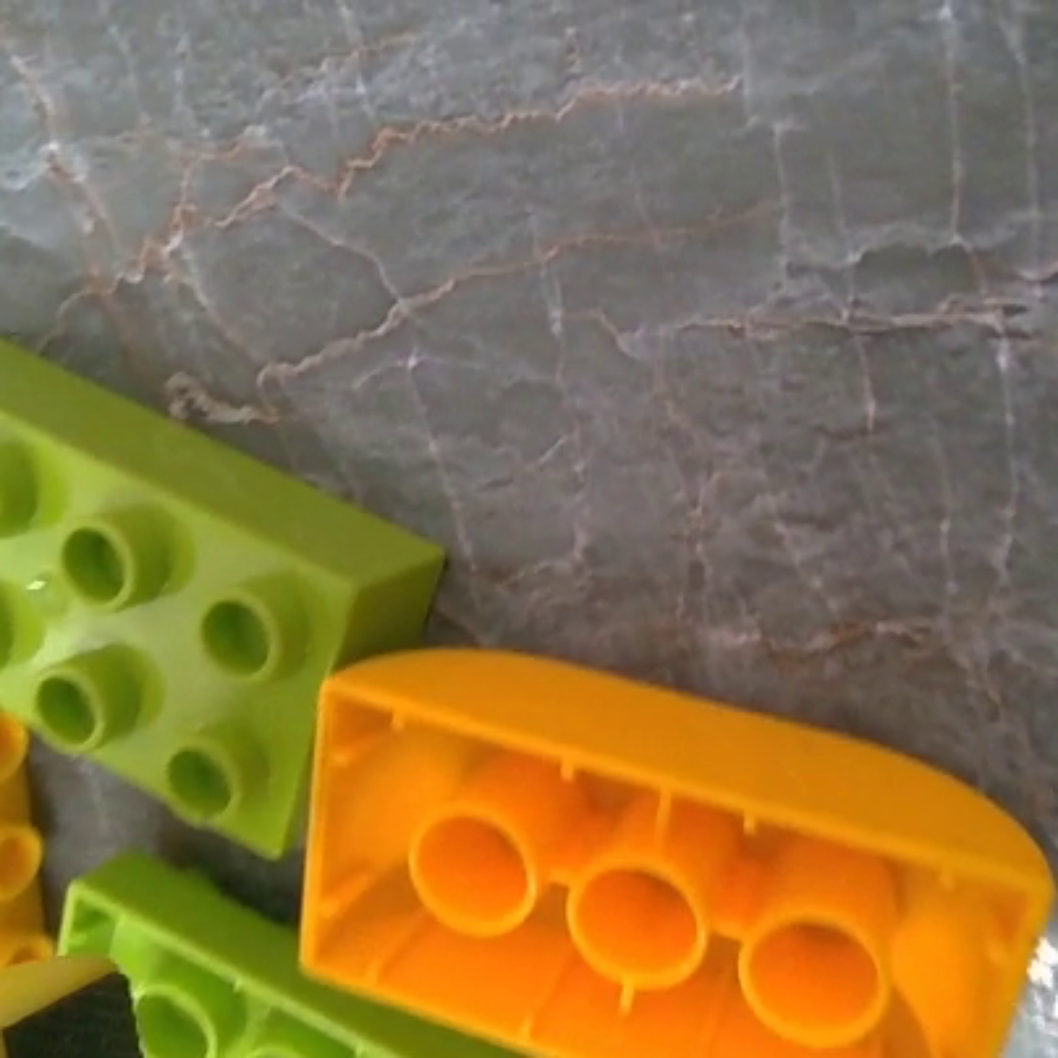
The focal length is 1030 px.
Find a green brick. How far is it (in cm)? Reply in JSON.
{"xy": [79, 561], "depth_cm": 9.7}
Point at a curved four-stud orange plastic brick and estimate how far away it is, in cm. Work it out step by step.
Location: (766, 923)
Endpoints: (319, 765), (1011, 1007)
Apparent size = √((1011 - 319)² + (1007 - 765)²) = 733 px
Physical size ≈ 6.2 cm
Depth = focal length × physical size / apparent size = 1030 × 6.2 / 733 = 8.7 cm
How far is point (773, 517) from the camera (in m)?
0.100
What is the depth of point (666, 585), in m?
0.105
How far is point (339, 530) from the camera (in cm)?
10.4
